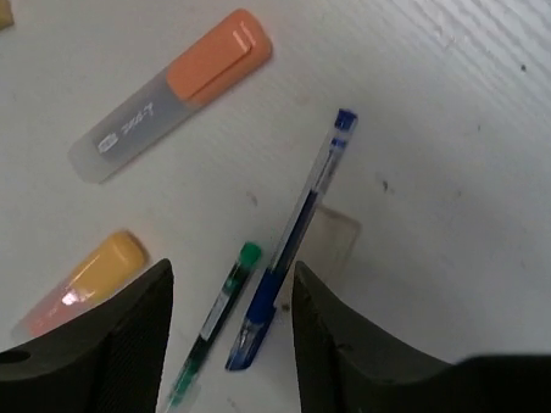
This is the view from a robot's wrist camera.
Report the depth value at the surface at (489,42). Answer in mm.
~188 mm

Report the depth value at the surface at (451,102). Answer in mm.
~198 mm

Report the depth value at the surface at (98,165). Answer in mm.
~239 mm

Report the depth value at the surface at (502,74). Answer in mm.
~190 mm

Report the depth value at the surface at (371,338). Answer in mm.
~88 mm

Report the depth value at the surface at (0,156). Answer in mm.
~268 mm

